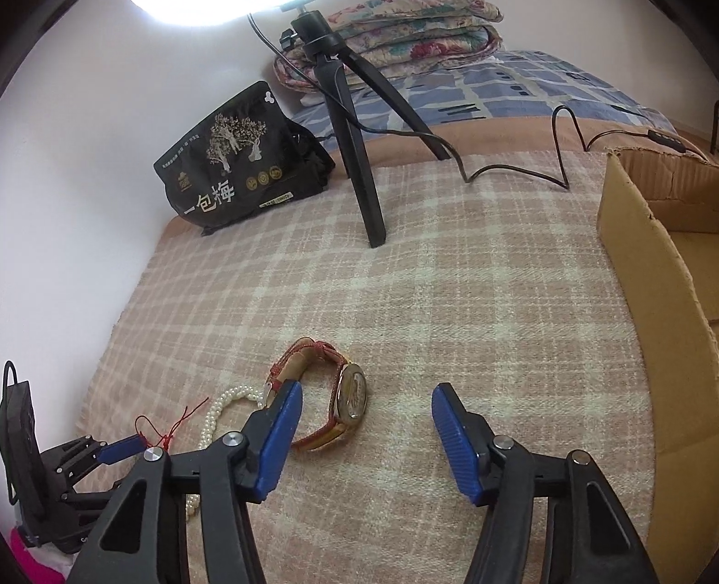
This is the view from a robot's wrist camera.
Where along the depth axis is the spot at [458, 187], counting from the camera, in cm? Roughly 22.0 cm.
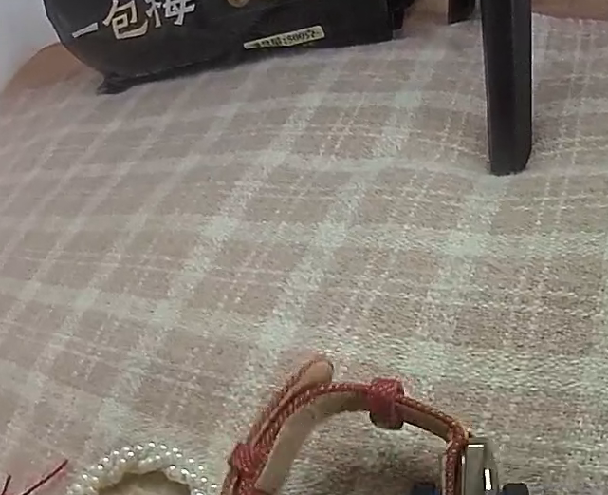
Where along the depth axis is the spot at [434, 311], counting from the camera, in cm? Roughly 15.6 cm.
